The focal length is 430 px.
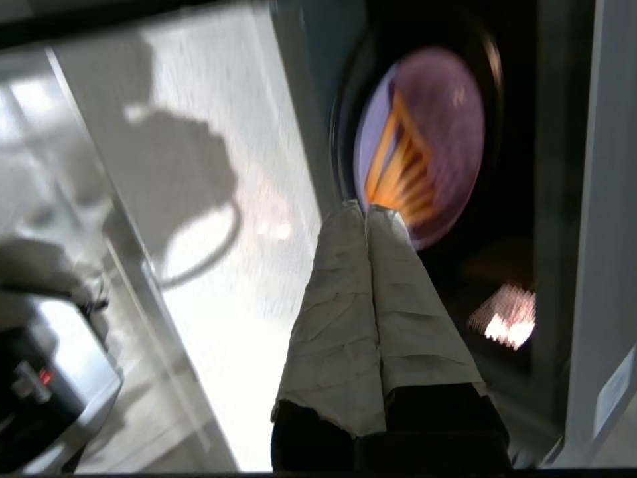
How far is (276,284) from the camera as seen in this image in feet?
1.546

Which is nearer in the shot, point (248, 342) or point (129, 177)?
point (129, 177)

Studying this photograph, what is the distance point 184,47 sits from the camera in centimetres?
34.8

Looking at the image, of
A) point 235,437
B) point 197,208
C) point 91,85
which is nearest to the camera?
point 91,85

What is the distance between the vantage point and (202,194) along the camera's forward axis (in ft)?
1.288

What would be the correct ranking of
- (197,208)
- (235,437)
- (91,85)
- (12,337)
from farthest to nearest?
(12,337) > (235,437) > (197,208) > (91,85)

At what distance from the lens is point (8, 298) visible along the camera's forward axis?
852 mm

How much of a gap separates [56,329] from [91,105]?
0.766 metres

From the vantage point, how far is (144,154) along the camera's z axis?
35.1 centimetres

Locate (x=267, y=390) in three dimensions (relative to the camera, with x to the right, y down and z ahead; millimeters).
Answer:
(-60, 177, 504)

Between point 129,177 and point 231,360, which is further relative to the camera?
point 231,360

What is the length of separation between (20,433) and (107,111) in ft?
3.087

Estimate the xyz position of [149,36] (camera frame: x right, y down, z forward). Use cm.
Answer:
(-12.9, -15.4, 33.1)

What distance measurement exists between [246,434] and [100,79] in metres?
0.403

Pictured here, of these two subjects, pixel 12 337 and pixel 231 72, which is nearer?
pixel 231 72

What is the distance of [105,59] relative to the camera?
31.7 cm

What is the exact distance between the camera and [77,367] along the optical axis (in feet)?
3.142

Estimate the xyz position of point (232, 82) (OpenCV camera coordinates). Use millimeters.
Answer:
(-75, -136, 379)

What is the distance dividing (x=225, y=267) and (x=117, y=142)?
0.499 feet

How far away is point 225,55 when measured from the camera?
1.211 ft

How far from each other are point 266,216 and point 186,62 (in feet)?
0.524

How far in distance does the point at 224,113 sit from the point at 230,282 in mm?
163

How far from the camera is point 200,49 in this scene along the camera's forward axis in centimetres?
35.5
